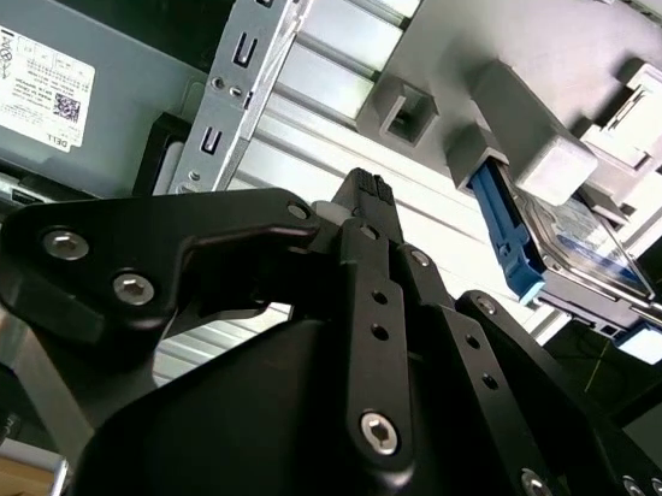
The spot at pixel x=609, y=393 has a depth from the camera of 170.6 cm.
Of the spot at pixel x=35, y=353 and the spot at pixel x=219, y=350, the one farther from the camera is the spot at pixel x=219, y=350.
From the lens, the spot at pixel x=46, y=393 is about 7.0 cm away.
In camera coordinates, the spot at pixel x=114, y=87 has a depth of 18.7 cm.
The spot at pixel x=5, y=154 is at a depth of 20.7 cm.
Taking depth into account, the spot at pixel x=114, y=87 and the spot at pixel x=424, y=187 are 25.3 cm apart.
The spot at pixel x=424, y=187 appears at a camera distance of 38.2 cm.
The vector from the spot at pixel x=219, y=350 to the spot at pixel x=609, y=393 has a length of 169.5 cm.
